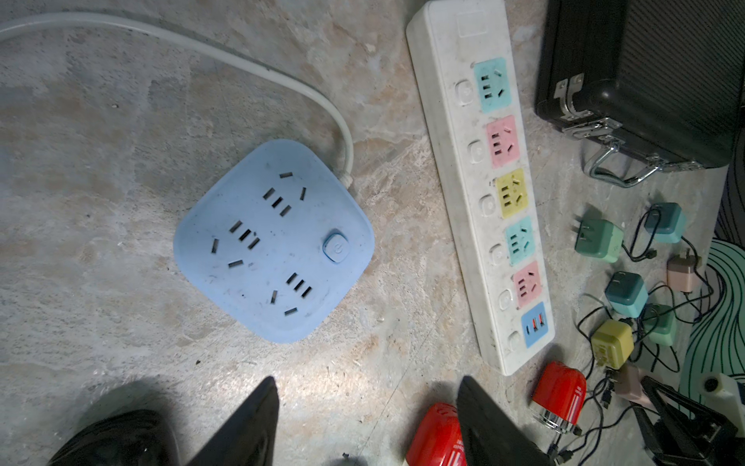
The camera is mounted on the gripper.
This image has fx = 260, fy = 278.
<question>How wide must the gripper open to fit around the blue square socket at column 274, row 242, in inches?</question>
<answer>approximately 3.8 in</answer>
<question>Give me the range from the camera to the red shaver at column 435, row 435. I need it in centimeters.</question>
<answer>approximately 23.0 cm</answer>
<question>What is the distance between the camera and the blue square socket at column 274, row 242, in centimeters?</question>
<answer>approximately 15.3 cm</answer>
